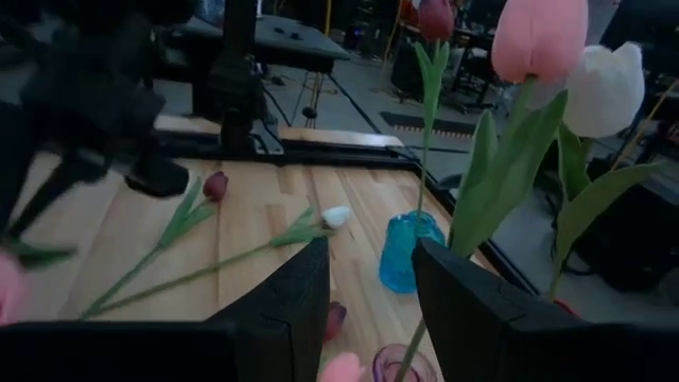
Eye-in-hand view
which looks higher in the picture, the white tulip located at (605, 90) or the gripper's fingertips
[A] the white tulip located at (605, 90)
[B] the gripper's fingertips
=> A
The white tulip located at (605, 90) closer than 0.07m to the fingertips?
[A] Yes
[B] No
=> B
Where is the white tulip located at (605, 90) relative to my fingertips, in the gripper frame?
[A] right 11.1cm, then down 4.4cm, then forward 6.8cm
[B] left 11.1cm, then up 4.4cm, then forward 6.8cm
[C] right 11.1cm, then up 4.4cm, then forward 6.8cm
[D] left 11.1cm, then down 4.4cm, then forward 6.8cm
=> C
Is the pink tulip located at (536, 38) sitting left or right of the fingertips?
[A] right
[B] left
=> A
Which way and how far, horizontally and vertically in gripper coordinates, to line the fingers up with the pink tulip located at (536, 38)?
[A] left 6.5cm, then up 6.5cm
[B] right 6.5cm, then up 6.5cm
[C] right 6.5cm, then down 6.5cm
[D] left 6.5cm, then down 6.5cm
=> B
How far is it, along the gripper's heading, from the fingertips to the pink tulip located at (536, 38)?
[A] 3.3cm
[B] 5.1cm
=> B
